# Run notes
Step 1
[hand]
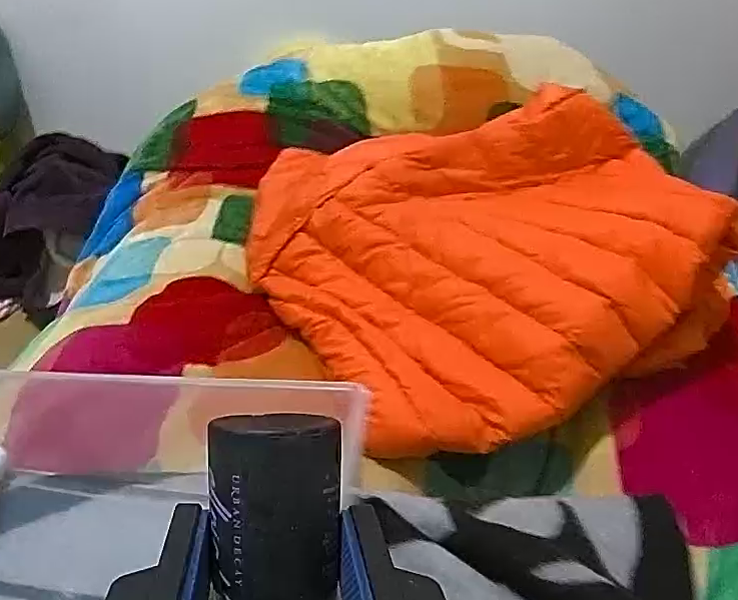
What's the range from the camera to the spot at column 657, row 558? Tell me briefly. 24.7 cm, roughly.
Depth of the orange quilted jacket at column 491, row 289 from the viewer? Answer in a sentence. I'd estimate 47.8 cm.
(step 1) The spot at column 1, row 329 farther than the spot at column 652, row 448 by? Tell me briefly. Around 48.9 cm, I think.
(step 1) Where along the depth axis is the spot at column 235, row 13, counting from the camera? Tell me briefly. Approximately 155.2 cm.
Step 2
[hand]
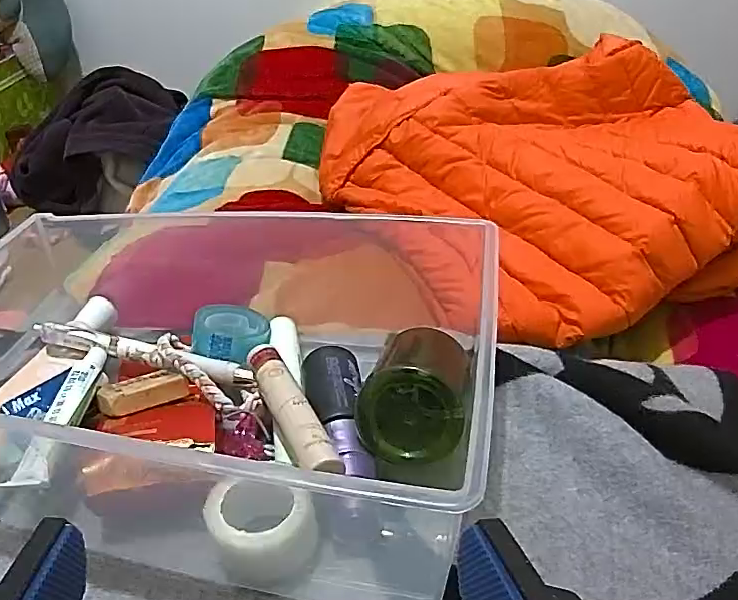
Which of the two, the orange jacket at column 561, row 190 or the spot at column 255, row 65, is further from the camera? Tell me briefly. the spot at column 255, row 65
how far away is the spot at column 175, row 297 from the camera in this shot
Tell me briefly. Depth: 33.0 cm.
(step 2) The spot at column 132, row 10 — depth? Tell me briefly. 164.5 cm, roughly.
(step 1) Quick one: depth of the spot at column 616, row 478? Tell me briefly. About 43.7 cm.
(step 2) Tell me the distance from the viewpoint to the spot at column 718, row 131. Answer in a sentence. The depth is 49.0 cm.
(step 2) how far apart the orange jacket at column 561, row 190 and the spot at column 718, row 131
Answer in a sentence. They're about 17.6 cm apart.
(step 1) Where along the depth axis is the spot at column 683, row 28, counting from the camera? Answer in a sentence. I'd estimate 145.4 cm.
